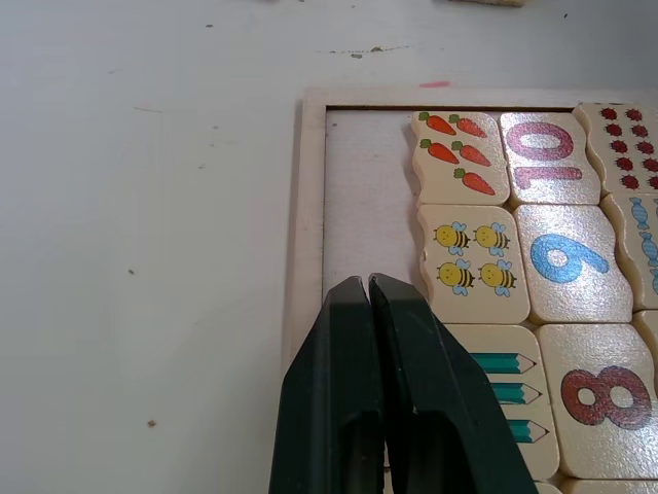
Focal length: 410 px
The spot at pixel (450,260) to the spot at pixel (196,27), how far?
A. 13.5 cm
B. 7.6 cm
A
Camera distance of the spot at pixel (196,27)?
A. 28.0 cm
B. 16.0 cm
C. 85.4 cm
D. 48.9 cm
B
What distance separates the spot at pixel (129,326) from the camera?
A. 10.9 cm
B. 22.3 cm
A
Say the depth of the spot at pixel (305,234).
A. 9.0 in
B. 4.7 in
B
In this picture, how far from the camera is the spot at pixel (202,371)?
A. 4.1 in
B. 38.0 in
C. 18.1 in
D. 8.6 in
A
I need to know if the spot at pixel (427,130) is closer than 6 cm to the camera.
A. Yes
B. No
B
